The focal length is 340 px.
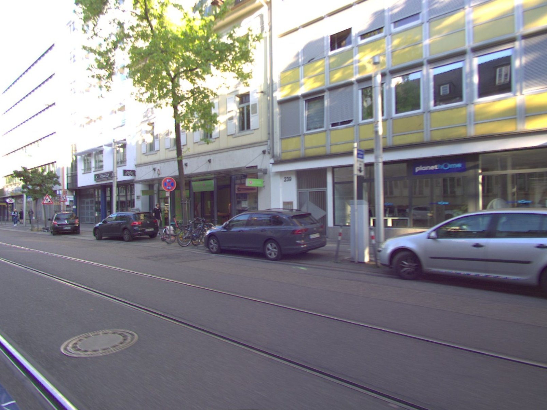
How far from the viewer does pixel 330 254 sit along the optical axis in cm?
1083

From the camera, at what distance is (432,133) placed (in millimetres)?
12310

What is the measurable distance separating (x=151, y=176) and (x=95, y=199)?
1272 cm

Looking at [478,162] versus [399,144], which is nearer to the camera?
[478,162]

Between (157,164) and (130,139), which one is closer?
(157,164)

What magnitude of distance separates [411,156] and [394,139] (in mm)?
1012

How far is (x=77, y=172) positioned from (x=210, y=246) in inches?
1179

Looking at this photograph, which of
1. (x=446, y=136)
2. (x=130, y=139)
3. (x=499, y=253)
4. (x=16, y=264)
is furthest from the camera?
(x=130, y=139)

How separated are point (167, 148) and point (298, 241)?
50.4ft

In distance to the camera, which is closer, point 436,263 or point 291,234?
point 436,263

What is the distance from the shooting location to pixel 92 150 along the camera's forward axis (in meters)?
27.7

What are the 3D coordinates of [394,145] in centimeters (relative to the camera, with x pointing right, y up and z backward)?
(450, 217, -1305)

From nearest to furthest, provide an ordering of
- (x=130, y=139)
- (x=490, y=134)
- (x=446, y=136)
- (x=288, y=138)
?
(x=490, y=134) → (x=446, y=136) → (x=288, y=138) → (x=130, y=139)

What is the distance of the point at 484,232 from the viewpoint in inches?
256

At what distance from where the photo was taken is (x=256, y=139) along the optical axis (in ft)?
57.2

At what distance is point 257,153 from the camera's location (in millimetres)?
17233

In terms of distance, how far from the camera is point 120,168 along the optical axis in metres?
26.3

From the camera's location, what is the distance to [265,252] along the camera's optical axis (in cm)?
1038

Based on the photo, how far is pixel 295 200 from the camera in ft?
52.5

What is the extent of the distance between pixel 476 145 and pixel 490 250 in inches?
241

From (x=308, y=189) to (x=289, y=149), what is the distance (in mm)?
2121

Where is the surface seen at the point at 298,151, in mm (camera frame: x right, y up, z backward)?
(1130, 2377, -15736)

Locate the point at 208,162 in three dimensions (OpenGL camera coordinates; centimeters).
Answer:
(-376, 241, -1944)
